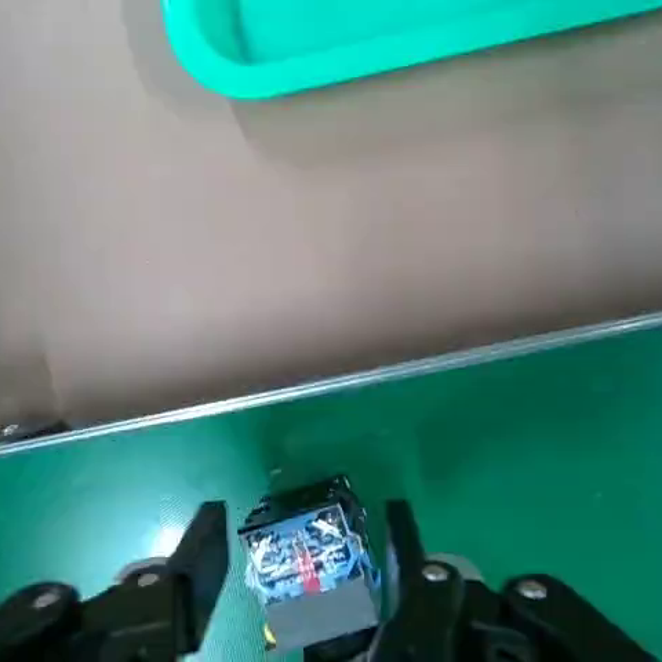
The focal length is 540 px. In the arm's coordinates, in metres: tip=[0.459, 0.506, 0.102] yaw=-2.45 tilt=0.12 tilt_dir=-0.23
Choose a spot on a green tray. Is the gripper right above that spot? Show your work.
Green tray: pixel (248, 48)
Spot straight below the gripper: (309, 519)
Gap right in the picture ≈ -0.038 m
Gap up in the picture ≈ 0.185 m
Picture right, in the arm's axes = (cos(yaw), sin(yaw)) = (cos(-2.45), sin(-2.45)) = (-0.770, -0.638)
Picture up, in the arm's axes = (-sin(yaw), cos(yaw)) = (0.638, -0.770)
Move = gap right * picture right + gap up * picture up = -0.038 * (-0.770, -0.638) + 0.185 * (0.638, -0.770) = (0.147, -0.118) m
Goal = tip + move = (0.459, 0.506) + (0.147, -0.118) = (0.606, 0.388) m
Length of the move = sqrt(0.147^2 + (-0.118)^2) = 0.189 m
Lined up (within 0.02 m)? 0.189 >= 0.02, so no
